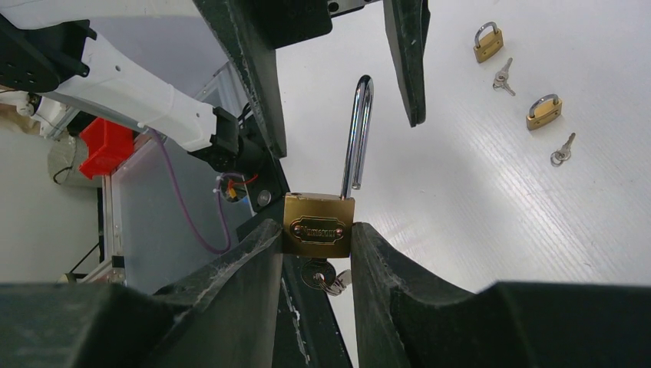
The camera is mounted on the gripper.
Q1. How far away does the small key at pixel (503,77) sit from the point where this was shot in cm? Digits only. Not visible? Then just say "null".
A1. 42.9

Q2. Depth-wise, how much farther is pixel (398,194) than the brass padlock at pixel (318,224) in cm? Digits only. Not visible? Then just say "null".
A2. 33.1

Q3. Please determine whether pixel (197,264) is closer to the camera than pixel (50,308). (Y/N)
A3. N

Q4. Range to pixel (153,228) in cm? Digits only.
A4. 77.1

